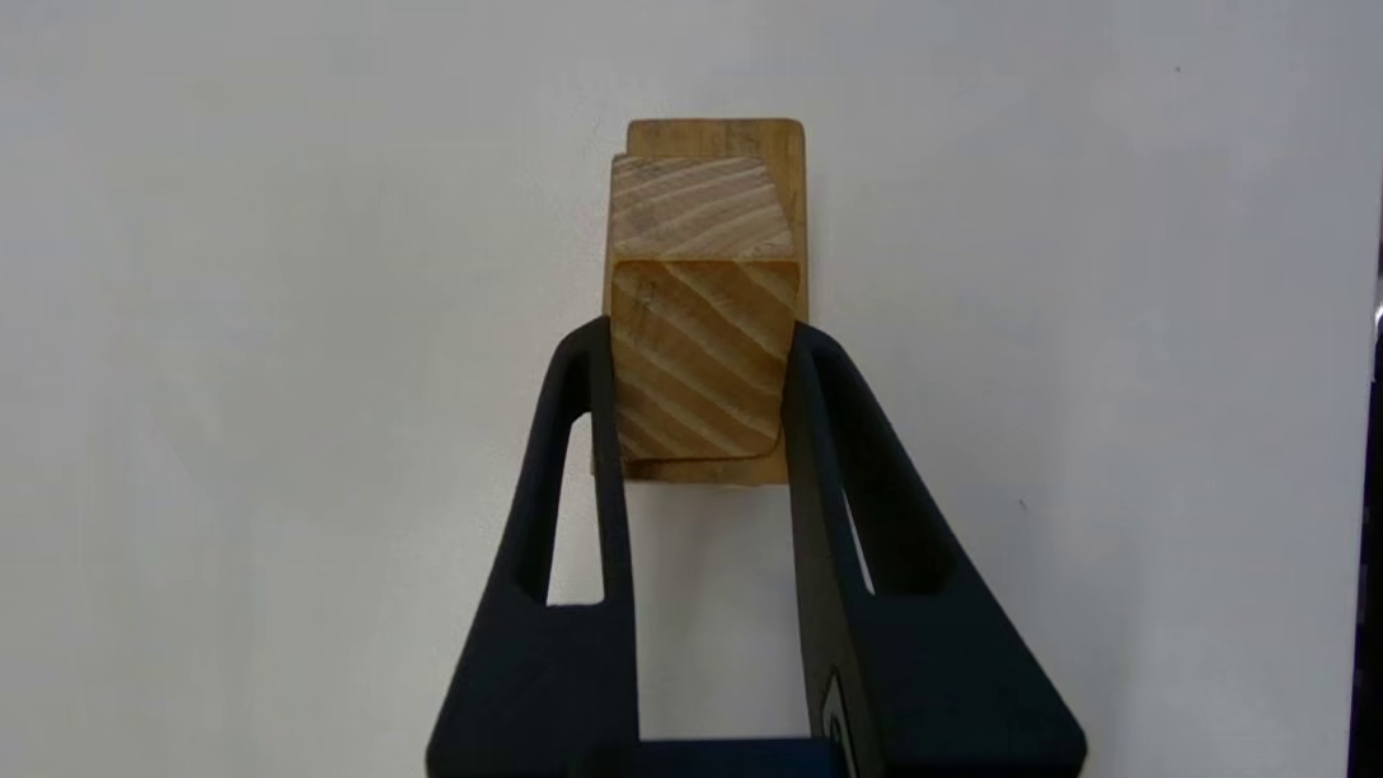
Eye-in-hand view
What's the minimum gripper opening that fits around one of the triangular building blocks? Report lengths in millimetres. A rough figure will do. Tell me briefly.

26 millimeters

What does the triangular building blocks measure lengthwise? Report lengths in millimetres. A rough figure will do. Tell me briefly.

Roughly 45 millimeters at its longest.

